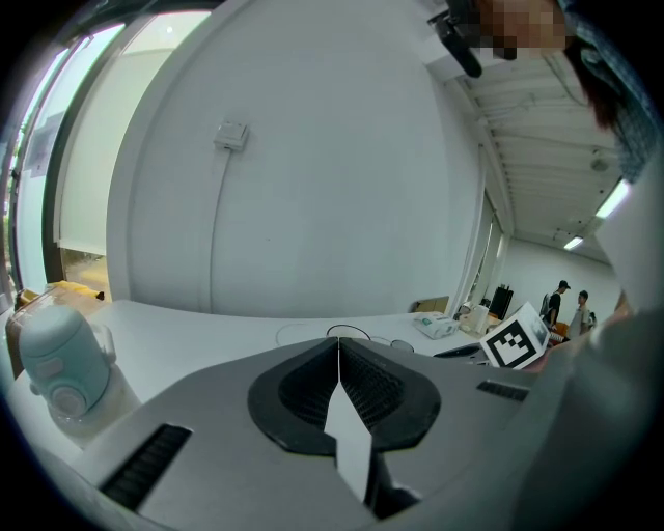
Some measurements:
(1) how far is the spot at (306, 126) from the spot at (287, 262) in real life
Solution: 0.464 meters
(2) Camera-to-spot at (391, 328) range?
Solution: 0.478 meters
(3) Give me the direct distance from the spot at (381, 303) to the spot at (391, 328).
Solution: 0.290 meters
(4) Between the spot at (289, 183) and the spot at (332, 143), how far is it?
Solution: 0.212 meters
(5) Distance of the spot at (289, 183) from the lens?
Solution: 0.446 meters
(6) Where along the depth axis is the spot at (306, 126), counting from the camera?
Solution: 0.410 meters
